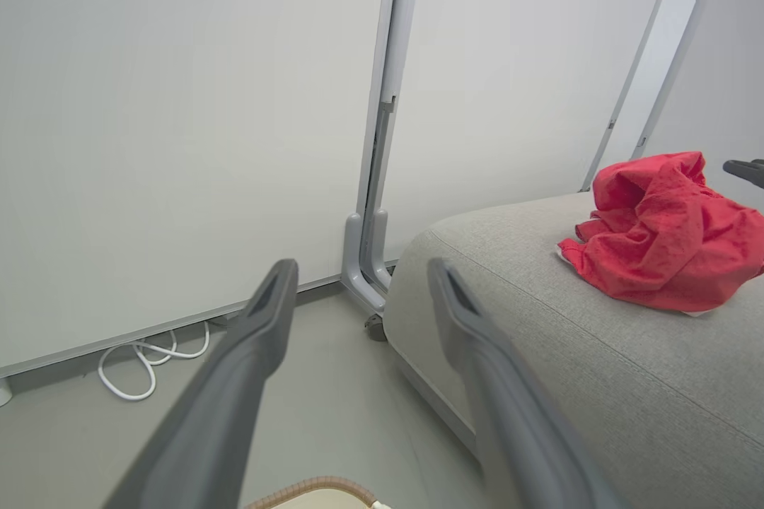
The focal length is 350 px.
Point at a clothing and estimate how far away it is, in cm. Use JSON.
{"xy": [663, 234], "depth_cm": 33.4}
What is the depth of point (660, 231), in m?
0.336
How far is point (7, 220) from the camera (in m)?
0.441
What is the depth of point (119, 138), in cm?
47.9
